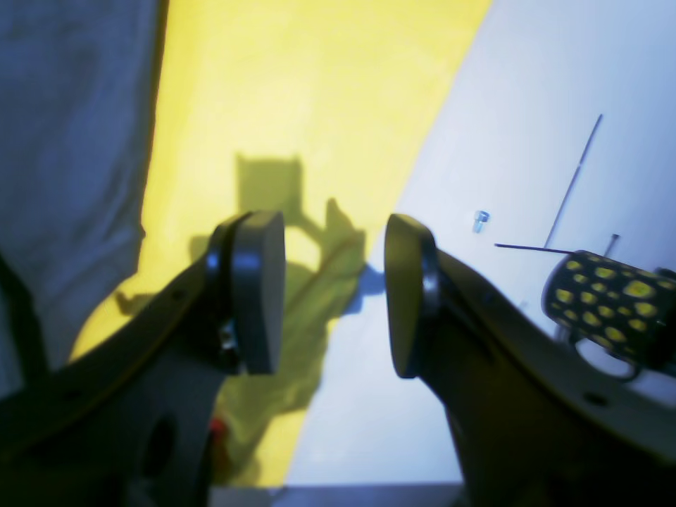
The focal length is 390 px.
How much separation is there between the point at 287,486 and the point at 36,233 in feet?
0.962

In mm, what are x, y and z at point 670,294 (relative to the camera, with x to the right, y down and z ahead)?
(283, 35, 333)

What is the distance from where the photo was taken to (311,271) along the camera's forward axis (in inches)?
10.46

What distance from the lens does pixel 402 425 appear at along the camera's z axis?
1.285 feet

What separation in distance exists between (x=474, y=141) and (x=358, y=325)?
166mm

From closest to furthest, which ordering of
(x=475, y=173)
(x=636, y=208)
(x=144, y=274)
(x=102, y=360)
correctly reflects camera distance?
1. (x=102, y=360)
2. (x=144, y=274)
3. (x=475, y=173)
4. (x=636, y=208)

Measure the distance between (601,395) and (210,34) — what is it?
207mm

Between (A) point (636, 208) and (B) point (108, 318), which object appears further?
(A) point (636, 208)

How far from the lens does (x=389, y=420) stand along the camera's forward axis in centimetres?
37.8

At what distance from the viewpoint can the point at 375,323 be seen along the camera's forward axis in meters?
0.316

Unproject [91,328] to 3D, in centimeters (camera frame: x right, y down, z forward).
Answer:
(-13.8, 4.2, 21.3)

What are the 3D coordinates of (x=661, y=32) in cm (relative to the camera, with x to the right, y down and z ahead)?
(28.5, -19.4, 34.1)

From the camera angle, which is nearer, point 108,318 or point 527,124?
point 108,318

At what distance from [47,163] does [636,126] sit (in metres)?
0.476

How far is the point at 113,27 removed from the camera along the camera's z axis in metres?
0.167

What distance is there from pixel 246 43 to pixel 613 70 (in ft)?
1.034

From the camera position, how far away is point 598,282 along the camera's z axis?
371 mm

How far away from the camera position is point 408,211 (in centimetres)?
28.6

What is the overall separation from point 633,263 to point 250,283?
0.561 m

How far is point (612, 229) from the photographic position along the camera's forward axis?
1.413ft

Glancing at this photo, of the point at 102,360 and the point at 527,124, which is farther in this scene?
the point at 527,124

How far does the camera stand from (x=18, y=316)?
193 millimetres

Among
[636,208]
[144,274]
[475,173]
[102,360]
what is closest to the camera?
[102,360]
